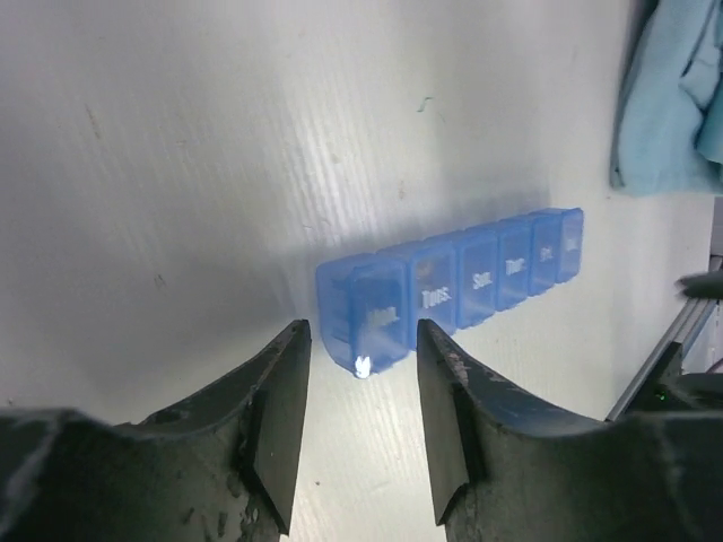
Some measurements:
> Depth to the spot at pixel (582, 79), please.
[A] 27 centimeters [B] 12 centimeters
A
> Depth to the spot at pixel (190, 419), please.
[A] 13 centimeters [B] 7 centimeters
B
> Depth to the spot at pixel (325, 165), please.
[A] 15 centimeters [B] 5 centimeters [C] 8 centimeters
A
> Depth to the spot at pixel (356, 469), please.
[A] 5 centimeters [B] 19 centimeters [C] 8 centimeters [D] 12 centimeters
B
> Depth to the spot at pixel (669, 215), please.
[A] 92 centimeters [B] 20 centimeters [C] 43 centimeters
C
